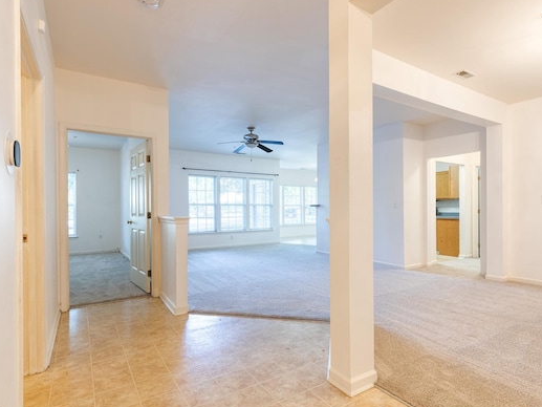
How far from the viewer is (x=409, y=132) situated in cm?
553

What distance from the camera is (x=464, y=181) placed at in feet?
22.0

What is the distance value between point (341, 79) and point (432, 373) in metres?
1.96

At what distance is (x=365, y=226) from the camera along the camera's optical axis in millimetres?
1828

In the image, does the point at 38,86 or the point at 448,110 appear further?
the point at 448,110

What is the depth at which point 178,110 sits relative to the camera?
15.3 ft

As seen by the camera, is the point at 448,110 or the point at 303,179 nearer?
the point at 448,110

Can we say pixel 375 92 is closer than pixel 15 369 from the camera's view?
No

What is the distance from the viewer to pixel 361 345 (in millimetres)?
1780

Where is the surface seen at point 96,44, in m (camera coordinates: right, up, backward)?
(-1.61, 1.47, -2.73)

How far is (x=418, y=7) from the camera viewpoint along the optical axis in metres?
2.32

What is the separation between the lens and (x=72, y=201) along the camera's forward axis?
705cm

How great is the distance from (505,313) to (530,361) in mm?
1120

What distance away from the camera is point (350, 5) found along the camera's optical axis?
179cm

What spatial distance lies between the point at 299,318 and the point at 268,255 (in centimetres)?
404

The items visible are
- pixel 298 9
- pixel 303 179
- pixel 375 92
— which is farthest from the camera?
pixel 303 179

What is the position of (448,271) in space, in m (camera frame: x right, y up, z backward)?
(2.99, -1.15, -5.10)

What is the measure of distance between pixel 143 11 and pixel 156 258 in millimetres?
2579

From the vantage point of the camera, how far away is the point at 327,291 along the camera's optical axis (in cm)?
385

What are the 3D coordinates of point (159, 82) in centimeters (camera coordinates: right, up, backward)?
(-133, 145, -355)

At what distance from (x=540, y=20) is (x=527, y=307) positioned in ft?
9.05

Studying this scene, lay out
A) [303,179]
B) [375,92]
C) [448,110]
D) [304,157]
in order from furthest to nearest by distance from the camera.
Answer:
1. [303,179]
2. [304,157]
3. [448,110]
4. [375,92]

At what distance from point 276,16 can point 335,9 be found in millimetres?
709
